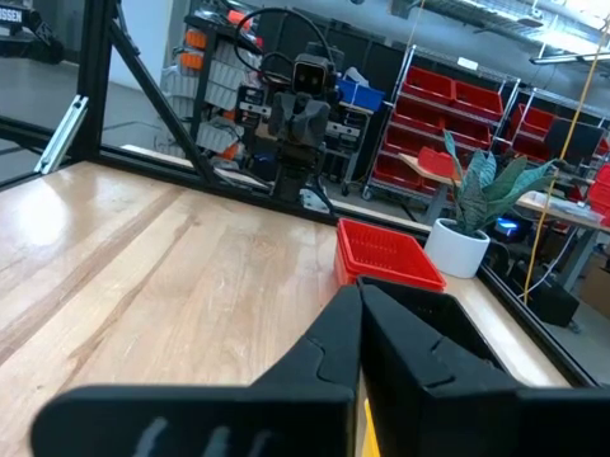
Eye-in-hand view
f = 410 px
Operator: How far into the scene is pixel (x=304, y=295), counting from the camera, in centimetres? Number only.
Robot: 48.5
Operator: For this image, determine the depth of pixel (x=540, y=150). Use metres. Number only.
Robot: 3.860
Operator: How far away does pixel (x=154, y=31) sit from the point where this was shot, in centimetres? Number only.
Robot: 372.2
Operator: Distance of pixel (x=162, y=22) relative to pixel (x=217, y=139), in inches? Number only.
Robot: 67.5
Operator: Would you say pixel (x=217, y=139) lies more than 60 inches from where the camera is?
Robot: yes
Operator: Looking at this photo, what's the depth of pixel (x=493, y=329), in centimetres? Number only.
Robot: 53.3
